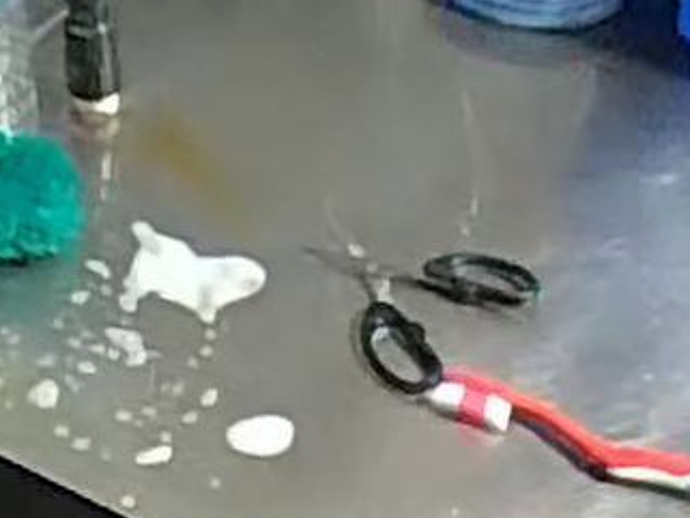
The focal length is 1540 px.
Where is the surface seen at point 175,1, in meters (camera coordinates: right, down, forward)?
(-0.098, -0.149, 0.885)

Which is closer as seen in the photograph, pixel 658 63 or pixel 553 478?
pixel 553 478

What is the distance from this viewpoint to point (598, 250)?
727 millimetres

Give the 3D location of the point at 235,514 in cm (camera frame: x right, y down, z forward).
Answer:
(-4.3, 9.9, 61.0)

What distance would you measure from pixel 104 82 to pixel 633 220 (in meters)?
0.271

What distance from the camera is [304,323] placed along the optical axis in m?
0.685

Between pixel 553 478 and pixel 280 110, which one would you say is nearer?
pixel 553 478

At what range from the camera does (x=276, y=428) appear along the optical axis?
2.096ft

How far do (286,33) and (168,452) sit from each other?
376 millimetres

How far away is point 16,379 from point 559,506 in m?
0.231

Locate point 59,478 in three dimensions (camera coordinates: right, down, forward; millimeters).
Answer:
(-114, 87, 626)

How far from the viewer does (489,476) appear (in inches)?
24.98

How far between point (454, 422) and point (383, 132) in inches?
15.81

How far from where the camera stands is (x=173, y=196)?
0.729 m

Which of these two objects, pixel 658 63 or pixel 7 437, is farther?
pixel 658 63

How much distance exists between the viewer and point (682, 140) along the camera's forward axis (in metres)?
0.798

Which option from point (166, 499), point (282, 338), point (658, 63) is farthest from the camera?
point (658, 63)

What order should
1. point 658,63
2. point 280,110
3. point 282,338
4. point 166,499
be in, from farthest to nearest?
1. point 280,110
2. point 658,63
3. point 282,338
4. point 166,499

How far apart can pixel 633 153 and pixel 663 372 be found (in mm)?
151

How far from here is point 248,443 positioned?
63.4 centimetres

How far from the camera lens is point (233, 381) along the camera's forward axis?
0.655 m

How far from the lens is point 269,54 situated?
0.945 metres

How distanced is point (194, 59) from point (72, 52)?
17.2cm
